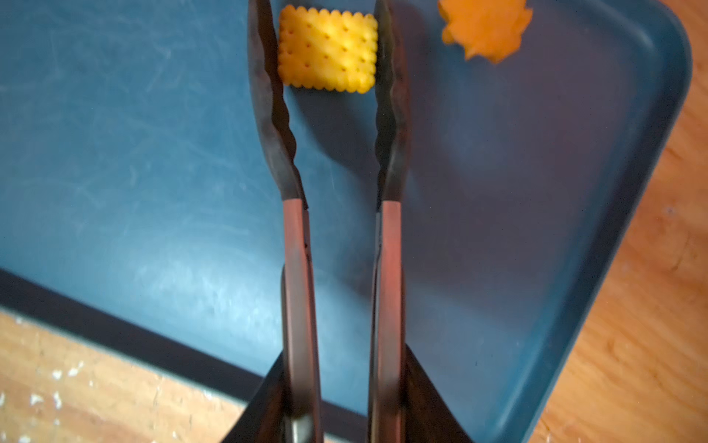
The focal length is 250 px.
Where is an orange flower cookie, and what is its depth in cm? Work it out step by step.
Location: (484, 26)
Edge pixels: (442, 31), (524, 31)
Apparent size = 524 - 442 = 82 px
True size ~ 3.9 cm
Distance from the camera = focal length * true size / apparent size = 250 * 3.9 / 82 = 11.9 cm
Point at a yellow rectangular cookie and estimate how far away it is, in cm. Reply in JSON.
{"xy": [328, 53], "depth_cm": 11.2}
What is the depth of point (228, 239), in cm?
13.3
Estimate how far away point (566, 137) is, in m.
0.14
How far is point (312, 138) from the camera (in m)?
0.13
